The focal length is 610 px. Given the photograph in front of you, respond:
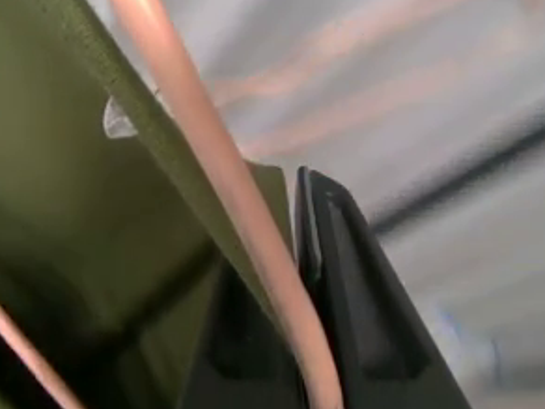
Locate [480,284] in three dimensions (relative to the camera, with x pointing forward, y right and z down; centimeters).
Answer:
(143.7, 48.1, 18.6)

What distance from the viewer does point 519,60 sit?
1.010 metres

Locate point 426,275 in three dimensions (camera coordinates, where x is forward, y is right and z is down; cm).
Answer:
(149.0, 37.0, 17.1)

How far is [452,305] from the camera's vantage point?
155.8 centimetres

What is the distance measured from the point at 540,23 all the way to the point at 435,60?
16.9 cm

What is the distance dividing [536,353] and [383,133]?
0.877 metres

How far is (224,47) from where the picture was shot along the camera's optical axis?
1.107 meters

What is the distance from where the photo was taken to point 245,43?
42.89 inches

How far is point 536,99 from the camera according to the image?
3.447 ft

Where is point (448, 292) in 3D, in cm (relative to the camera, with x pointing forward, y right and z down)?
(151.1, 42.9, 21.4)

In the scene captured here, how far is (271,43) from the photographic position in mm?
1079

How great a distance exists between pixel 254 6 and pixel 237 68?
141mm

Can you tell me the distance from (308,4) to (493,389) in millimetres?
1058

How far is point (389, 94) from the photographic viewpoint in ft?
3.695

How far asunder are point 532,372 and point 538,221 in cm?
63.3

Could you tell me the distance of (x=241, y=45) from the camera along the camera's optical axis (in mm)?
1096

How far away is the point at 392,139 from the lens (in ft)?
3.939
